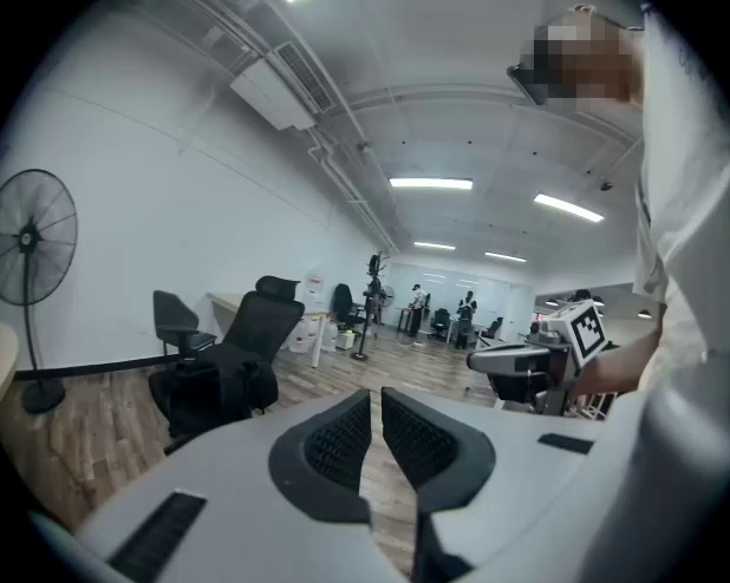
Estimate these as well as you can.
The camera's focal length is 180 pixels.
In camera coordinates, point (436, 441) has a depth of 0.06 m.
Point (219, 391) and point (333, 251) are 3.53 m apart.
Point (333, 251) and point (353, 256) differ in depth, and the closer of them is point (333, 251).
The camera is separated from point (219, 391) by 0.43 m.
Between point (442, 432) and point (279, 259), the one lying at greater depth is point (279, 259).
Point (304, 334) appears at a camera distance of 2.54 m.
